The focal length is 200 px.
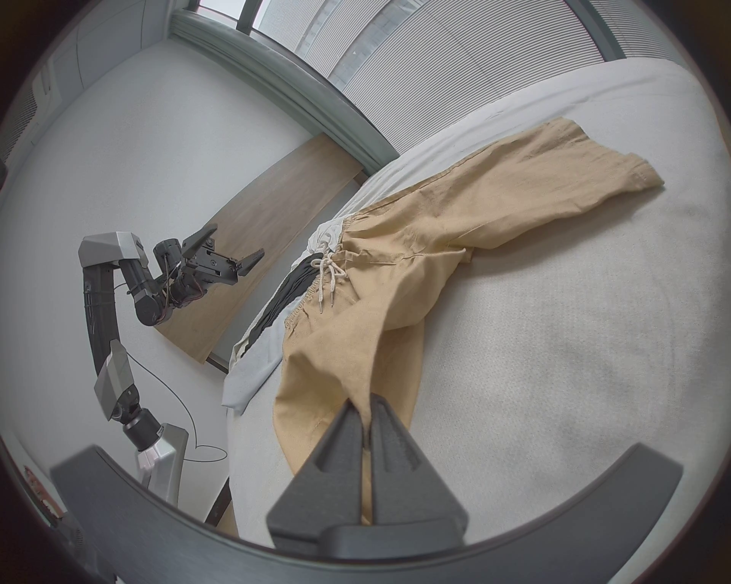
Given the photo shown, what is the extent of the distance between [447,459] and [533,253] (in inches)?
5.74

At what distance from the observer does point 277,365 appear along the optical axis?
1.129ft

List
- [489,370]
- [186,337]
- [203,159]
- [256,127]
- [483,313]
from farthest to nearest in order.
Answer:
1. [256,127]
2. [203,159]
3. [186,337]
4. [483,313]
5. [489,370]

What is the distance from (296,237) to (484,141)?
3.022ft

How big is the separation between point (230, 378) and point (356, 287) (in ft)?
1.280

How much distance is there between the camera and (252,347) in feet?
1.434

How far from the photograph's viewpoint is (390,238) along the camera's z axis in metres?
0.296

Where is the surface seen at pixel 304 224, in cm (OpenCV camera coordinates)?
(-32.9, -37.6, 101.5)

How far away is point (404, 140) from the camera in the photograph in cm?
103.0

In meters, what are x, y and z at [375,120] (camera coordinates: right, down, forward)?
(0.063, -1.084, 0.992)

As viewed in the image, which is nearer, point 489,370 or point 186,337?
point 489,370

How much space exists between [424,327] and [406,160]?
0.849 m

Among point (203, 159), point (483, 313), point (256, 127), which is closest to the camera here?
point (483, 313)

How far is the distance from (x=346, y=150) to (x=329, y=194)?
38.9cm

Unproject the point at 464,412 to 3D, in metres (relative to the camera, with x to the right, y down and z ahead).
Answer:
(0.056, 0.068, 0.094)

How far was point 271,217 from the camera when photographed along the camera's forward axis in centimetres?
92.8

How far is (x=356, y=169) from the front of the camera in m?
1.214

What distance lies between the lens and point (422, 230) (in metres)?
0.188

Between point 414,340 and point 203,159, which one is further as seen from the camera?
point 203,159

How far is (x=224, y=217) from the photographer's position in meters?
0.807

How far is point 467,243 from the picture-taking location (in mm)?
148

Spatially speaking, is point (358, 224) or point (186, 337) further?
point (186, 337)

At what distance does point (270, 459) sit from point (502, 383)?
0.835 feet
